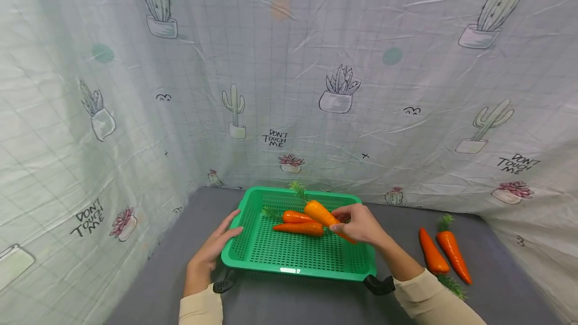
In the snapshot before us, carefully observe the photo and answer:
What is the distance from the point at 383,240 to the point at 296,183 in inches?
9.22

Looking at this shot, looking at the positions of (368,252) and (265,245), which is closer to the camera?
(368,252)

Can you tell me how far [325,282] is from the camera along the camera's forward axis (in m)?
0.527

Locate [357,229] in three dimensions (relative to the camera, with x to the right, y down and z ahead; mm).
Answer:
(135, 147, 432)

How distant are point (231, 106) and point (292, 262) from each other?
19.27 inches

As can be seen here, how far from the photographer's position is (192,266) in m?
0.446

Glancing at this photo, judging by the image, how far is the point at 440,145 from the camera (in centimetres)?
56.3

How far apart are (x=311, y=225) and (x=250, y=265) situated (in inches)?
8.52

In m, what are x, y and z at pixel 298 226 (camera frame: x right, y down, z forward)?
(0.021, 0.202, 0.624)

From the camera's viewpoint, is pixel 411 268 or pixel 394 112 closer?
pixel 411 268

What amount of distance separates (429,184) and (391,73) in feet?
1.336

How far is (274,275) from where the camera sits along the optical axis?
0.530 m

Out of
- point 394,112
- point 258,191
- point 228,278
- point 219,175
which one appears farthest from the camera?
point 219,175

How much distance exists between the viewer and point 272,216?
2.191ft

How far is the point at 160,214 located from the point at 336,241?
0.525m

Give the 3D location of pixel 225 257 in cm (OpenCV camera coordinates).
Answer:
(-14.5, 22.7, 46.8)

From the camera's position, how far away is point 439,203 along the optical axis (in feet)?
2.269

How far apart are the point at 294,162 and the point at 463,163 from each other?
47.5 centimetres

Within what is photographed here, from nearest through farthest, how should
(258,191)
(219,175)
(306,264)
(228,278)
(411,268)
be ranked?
(411,268) → (228,278) → (306,264) → (258,191) → (219,175)

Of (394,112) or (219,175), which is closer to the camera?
(394,112)

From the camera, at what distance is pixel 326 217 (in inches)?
19.87

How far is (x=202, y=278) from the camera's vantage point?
44.5 centimetres

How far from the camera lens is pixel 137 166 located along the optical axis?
52.2cm
